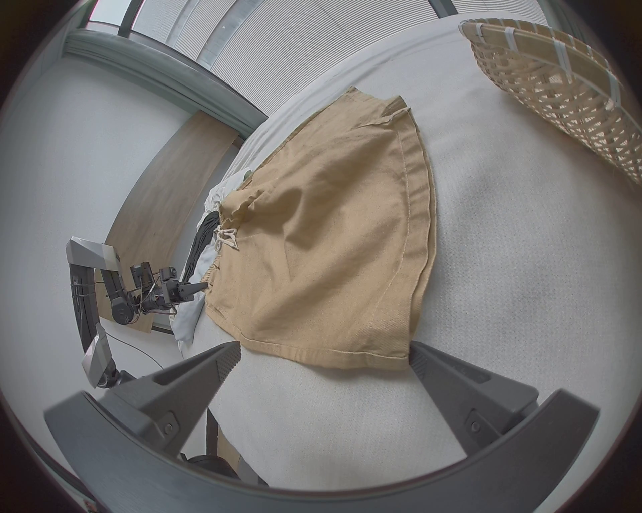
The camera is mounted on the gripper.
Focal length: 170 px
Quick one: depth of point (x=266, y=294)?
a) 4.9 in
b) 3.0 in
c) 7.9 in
c)

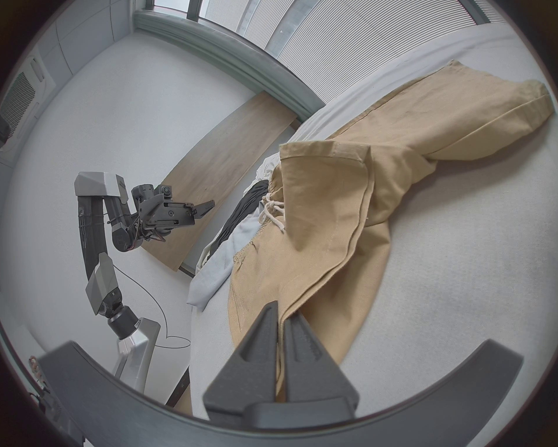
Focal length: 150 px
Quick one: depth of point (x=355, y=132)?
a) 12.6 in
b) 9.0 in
b)

